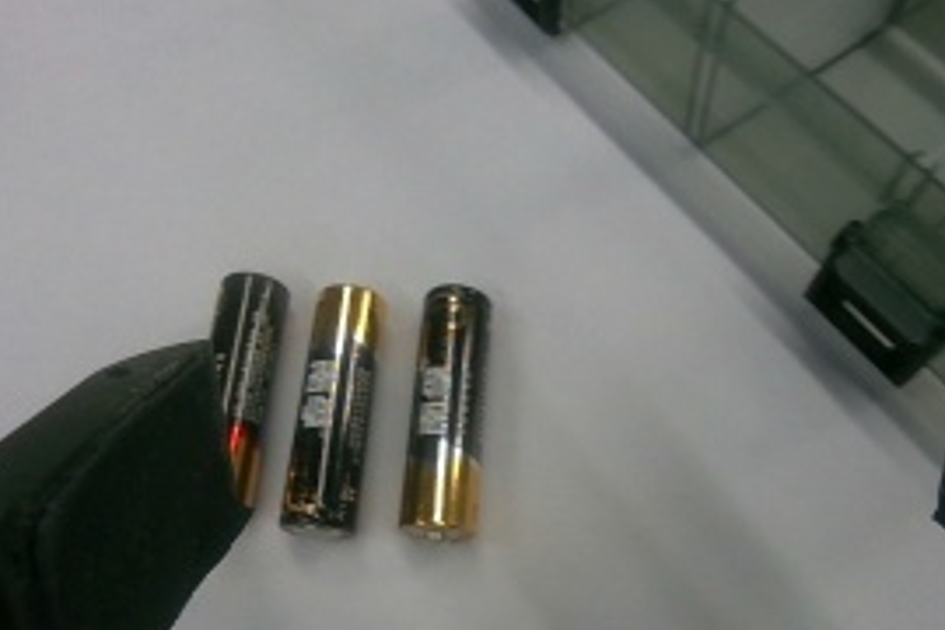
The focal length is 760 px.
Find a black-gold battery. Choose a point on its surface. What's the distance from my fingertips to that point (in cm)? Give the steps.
Where the fingertips would meet: pixel (591, 432), depth: about 11.2 cm
Black-gold battery: pixel (442, 470), depth: about 13.8 cm
Ahead = object depth - fingertip depth = 13.8 - 11.2 = 2.6 cm
Right of the fingertips: about -2.5 cm
Down from the fingertips: about 0.8 cm
Distance = sqrt(ahead^2 + right^2 + down^2) = sqrt(2.6^2 + (-2.5)^2 + 0.8^2) = 3.7 cm
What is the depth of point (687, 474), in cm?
14.5
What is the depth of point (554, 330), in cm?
15.9
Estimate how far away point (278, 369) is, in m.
0.16
